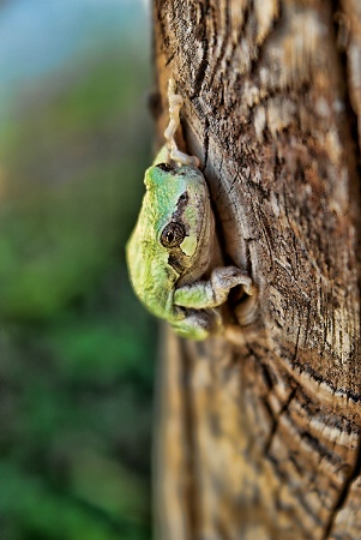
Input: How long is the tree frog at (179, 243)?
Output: around 1.4 inches
